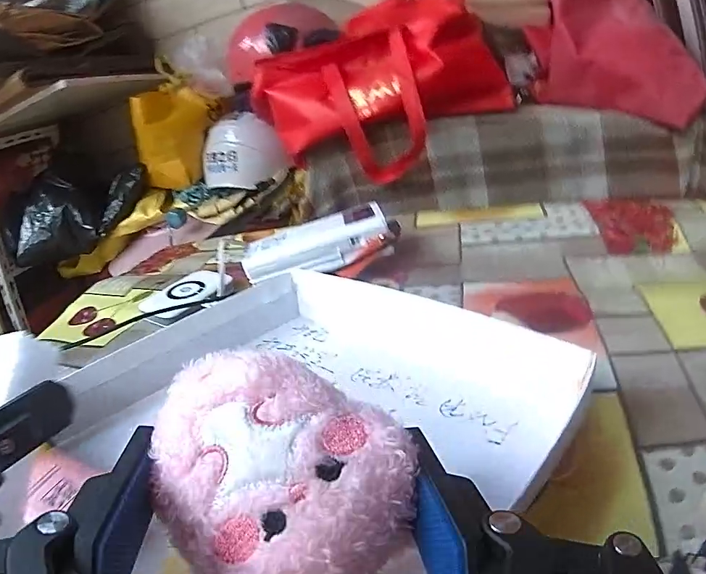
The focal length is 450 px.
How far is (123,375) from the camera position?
271 mm

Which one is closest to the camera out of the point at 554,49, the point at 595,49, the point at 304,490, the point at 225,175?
the point at 304,490

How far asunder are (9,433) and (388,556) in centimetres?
11.5

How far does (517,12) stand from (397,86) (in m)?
0.299

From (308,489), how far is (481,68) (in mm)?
681

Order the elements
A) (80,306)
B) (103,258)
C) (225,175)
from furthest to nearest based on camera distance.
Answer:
(103,258) > (225,175) > (80,306)

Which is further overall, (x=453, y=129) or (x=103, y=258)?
(x=103, y=258)

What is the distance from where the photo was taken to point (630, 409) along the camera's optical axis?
214 millimetres

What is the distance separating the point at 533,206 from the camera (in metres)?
0.503

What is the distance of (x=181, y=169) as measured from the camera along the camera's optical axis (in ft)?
2.800

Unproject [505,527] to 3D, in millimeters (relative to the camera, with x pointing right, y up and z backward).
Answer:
(31, -45, -74)

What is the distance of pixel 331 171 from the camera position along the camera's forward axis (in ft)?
2.324

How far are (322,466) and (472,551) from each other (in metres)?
0.035

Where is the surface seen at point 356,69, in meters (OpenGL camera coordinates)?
(0.017, 0.335, -0.638)

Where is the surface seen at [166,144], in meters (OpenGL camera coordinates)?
(-0.366, 0.295, -0.818)

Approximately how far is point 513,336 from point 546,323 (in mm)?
97

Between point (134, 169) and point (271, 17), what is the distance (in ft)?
1.408

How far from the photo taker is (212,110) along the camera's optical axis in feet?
2.812

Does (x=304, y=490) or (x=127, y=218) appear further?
(x=127, y=218)

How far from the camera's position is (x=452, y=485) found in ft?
0.293

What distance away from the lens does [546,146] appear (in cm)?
60.5

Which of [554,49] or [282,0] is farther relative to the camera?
[282,0]

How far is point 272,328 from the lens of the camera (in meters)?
0.352
